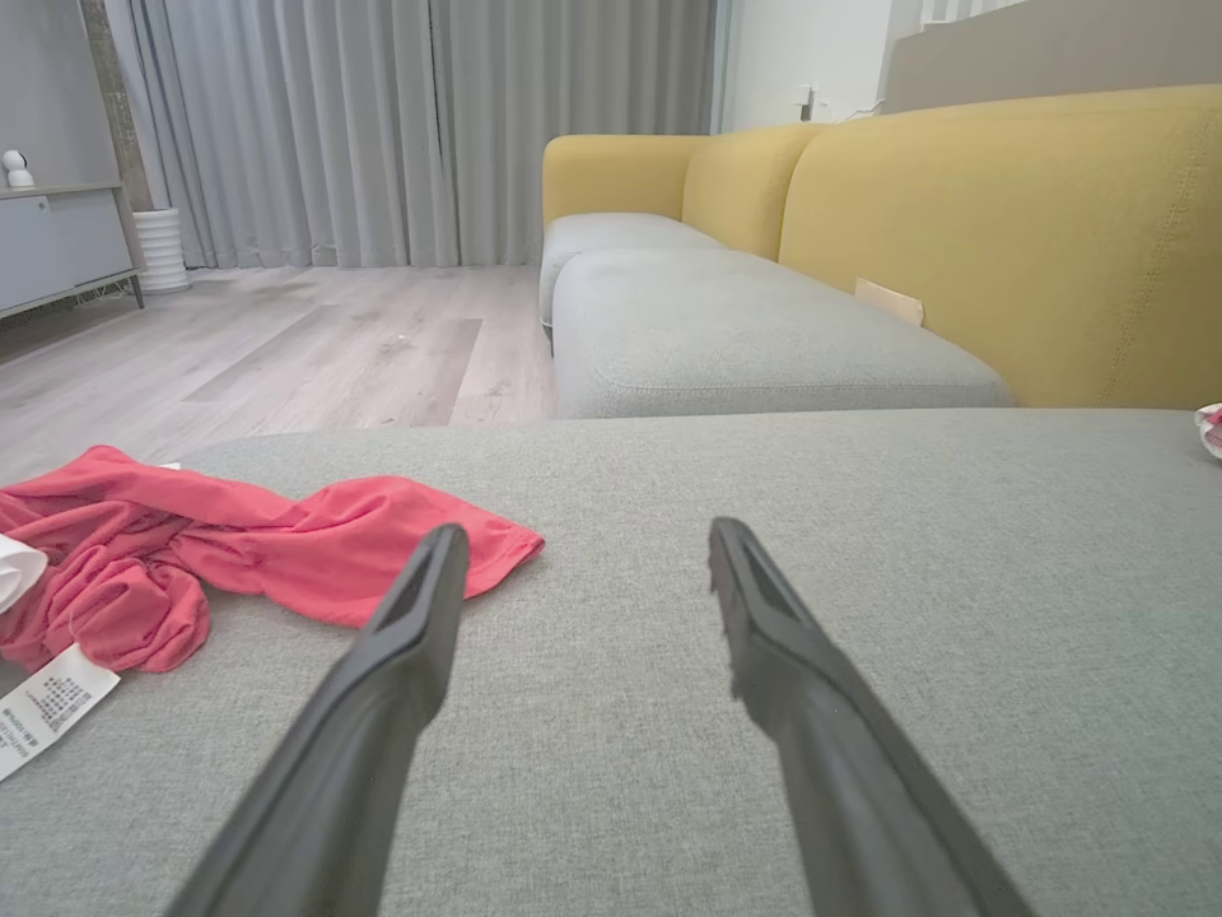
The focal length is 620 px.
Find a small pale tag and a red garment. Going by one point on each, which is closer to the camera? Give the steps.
Small pale tag: pixel (22, 724), depth ≈ 22.8 cm
Red garment: pixel (141, 530), depth ≈ 31.0 cm
Compare the depths: 22.8 < 31.0
Answer: small pale tag
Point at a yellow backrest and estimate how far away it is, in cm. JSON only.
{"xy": [1125, 233], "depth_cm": 67.1}
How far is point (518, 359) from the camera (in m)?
1.999
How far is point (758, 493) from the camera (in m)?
0.389
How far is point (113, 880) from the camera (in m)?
0.195
